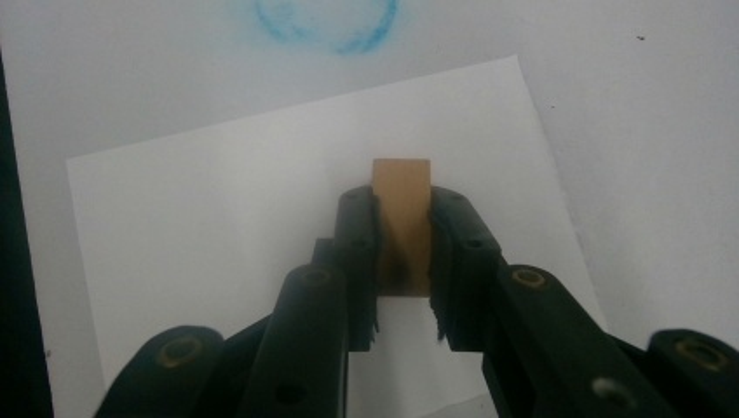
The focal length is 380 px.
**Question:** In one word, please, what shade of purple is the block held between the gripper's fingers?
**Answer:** Tan

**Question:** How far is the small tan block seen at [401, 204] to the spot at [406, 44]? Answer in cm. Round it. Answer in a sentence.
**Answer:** The real-world distance between the small tan block seen at [401, 204] and the spot at [406, 44] is approximately 6 centimetres.

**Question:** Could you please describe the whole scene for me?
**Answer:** A dark two-fingered gripper is holding a small rectangular block over a sheet of white paper. The paper lies at an angle on a pale surface, with part of a smudged, curved coloured marking visible near the top. A dark strip runs along the left edge of the photo.

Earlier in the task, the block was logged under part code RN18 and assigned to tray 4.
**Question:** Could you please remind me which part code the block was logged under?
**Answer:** Part code RN18

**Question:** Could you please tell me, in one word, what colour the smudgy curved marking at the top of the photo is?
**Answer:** Blue

